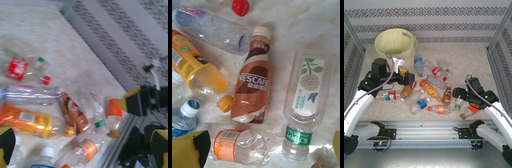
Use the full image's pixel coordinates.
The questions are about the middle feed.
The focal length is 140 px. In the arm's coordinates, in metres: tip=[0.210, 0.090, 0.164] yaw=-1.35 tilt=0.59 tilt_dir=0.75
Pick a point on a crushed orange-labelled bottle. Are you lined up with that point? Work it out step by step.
Crushed orange-labelled bottle: at (237, 148)
Where the gripper would land: (294, 114)
Error right in the image: about -0.087 m
Error up in the image: about -0.056 m
Image right, in the arm's axes = (cos(yaw), sin(yaw)) = (cos(-1.35), sin(-1.35)) = (0.219, -0.976)
Image up, in the arm's axes = (-sin(yaw), cos(yaw)) = (0.976, 0.219)
Move = error right * image right + error up * image up = -0.087 * (0.219, -0.976) + (-0.056) * (0.976, 0.219) = (-0.074, 0.073) m
Target = tip + move = (0.210, 0.090) + (-0.074, 0.073) = (0.136, 0.163) m
Length of the move = sqrt((-0.074)^2 + 0.073^2) = 0.104 m
Lined up (within 0.02 m)? 0.104 >= 0.02, so no
